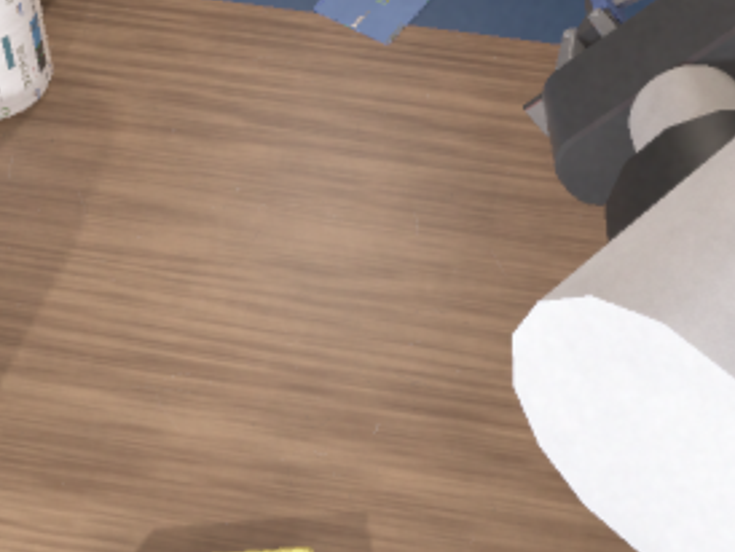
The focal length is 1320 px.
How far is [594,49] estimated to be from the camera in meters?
0.564

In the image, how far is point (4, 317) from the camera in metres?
0.646

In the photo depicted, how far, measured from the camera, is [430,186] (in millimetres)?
712

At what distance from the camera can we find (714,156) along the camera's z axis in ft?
1.351

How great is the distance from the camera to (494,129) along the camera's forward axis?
2.424ft

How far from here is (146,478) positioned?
23.54 inches

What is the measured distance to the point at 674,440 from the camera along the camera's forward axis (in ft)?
1.199
